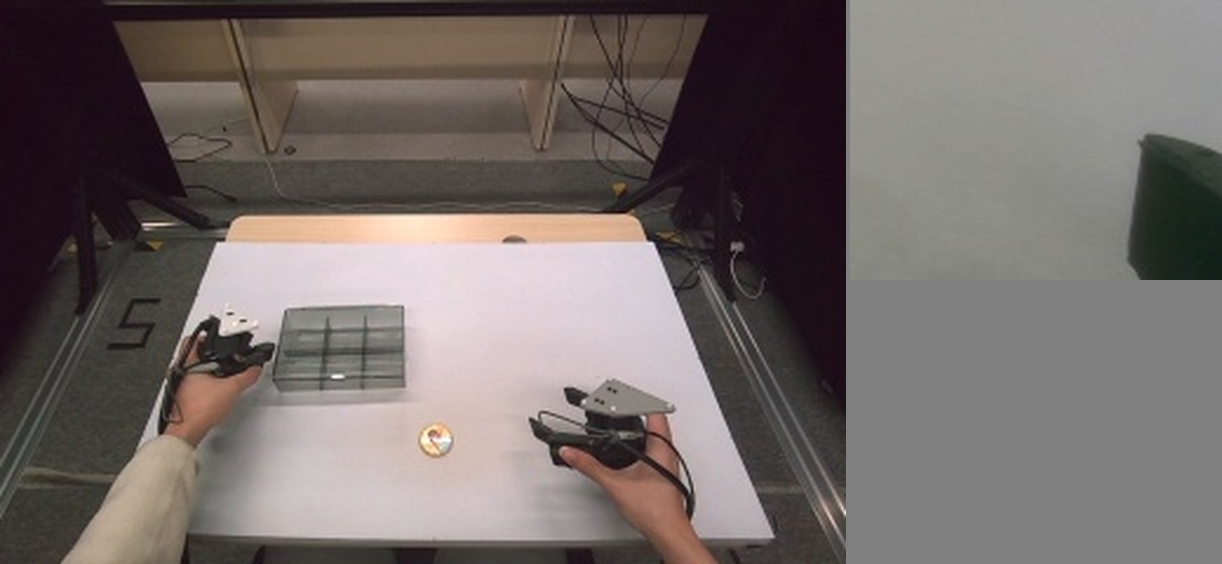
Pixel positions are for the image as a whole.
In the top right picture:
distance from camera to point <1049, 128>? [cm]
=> about 18.6 cm
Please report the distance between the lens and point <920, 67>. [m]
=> about 0.194 m
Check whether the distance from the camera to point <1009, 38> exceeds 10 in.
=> no
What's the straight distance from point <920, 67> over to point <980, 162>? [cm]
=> about 4.4 cm
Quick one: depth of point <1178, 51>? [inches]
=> about 8.7 in
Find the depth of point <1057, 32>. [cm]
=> about 21.7 cm
